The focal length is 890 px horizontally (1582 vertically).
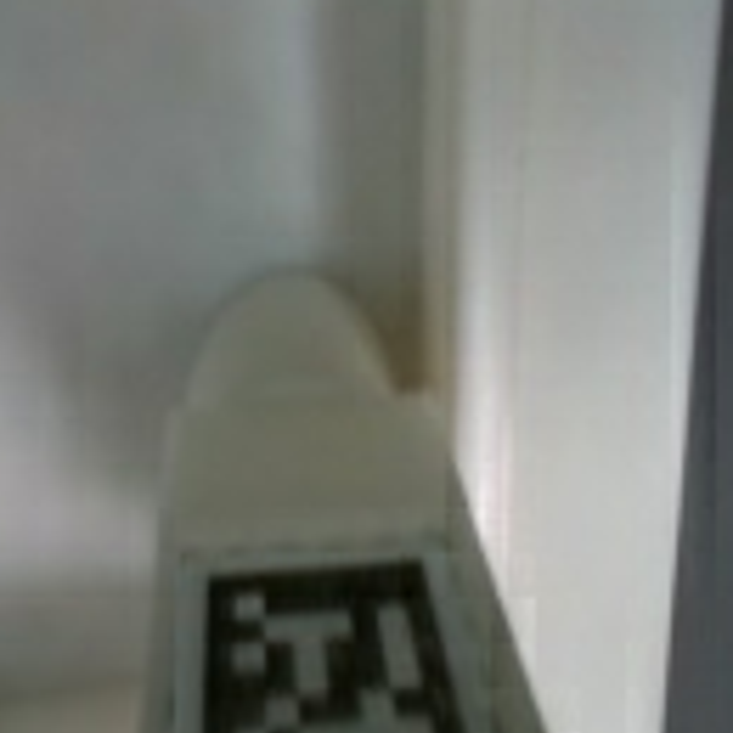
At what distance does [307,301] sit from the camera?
120 millimetres

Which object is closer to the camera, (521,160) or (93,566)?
(521,160)

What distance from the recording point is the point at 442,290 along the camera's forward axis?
0.11 metres

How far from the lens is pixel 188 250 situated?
0.402ft

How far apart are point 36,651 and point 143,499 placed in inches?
0.86

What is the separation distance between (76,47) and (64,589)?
0.04m

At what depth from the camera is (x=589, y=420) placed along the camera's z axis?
0.11 m

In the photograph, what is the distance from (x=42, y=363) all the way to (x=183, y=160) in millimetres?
26

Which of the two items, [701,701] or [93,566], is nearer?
[93,566]

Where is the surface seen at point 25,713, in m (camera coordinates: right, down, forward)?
(-0.051, 0.029, 0.129)

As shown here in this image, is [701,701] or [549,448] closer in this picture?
[549,448]

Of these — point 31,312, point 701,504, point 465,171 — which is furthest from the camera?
point 701,504

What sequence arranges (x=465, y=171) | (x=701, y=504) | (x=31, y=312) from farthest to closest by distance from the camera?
(x=701, y=504) → (x=31, y=312) → (x=465, y=171)

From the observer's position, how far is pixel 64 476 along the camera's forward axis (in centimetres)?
12.6

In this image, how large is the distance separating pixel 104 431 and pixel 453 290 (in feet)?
0.18

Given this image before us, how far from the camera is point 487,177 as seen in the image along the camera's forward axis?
0.10m

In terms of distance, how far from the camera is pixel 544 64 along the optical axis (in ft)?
0.32

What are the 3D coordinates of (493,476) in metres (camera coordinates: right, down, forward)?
(0.015, 0.007, 0.106)

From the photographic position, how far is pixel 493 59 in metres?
0.10

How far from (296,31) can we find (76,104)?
30 mm

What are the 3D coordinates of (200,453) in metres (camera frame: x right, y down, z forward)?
(-0.018, 0.005, 0.093)

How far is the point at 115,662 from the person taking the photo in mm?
132

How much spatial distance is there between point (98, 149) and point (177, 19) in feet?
0.05
